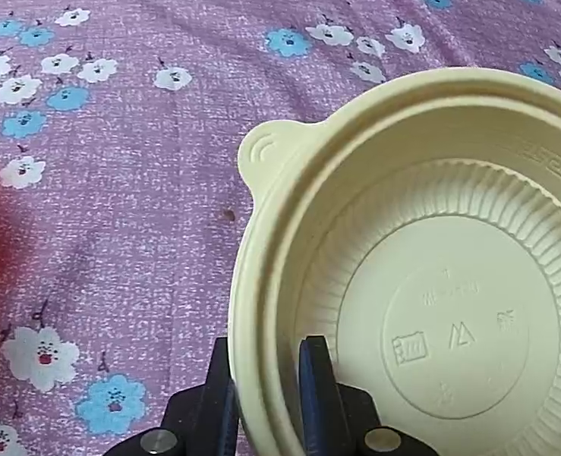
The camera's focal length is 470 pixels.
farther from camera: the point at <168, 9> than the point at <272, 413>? Yes.
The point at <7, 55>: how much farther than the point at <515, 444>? Seen from the camera, the point at <7, 55> lies further off than the point at <515, 444> by about 89 millimetres.
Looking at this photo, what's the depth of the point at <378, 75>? Seen from the camera, the point at <378, 75> lies at a depth of 243 millimetres.
